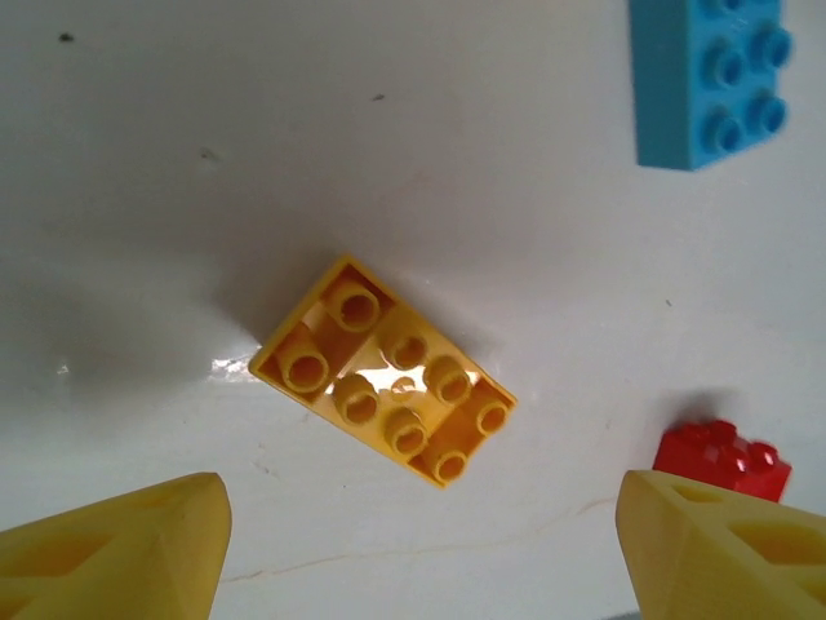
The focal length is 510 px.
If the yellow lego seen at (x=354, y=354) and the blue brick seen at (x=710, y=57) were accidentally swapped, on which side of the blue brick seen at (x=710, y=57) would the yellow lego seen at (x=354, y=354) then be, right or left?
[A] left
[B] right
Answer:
[B] right
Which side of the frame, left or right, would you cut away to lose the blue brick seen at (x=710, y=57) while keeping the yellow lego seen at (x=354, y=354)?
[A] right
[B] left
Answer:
[A] right
